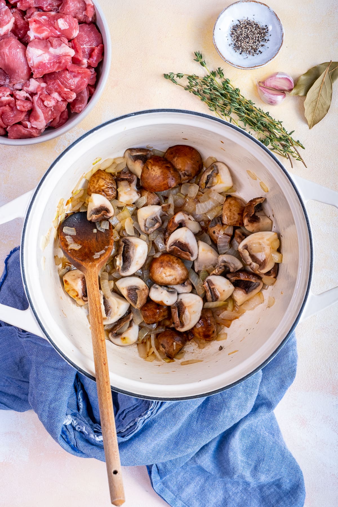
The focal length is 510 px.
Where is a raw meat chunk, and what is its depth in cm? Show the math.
Location: (52, 26)
Edges: (29, 25), (78, 26)
Size in the image = sqrt((78 - 29)^2 + (26 - 25)^2) = 49 px
True size ≈ 4.7 cm
Depth = focal length * true size / size in the image = 510 * 4.7 / 49 = 48.9 cm
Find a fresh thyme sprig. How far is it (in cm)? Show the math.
Location: (238, 109)
Edges: (170, 72), (305, 164)
Size in the image = sqrt((305 - 170)^2 + (164 - 72)^2) = 163 px
True size ≈ 17.2 cm
Depth = focal length * true size / size in the image = 510 * 17.2 / 163 = 53.8 cm
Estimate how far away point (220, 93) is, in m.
0.53
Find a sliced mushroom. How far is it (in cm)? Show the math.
Location: (260, 251)
Edges: (252, 269), (268, 231)
Size in the image = sqrt((268 - 252)^2 + (269 - 231)^2) = 41 px
True size ≈ 3.9 cm
Depth = focal length * true size / size in the image = 510 * 3.9 / 41 = 48.5 cm
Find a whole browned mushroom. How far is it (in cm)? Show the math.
Location: (159, 175)
Edges: (142, 172), (180, 178)
Size in the image = sqrt((180 - 142)^2 + (178 - 172)^2) = 38 px
True size ≈ 3.7 cm
Depth = focal length * true size / size in the image = 510 * 3.7 / 38 = 49.7 cm
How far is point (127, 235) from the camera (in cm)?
49.7
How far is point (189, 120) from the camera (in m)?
0.45
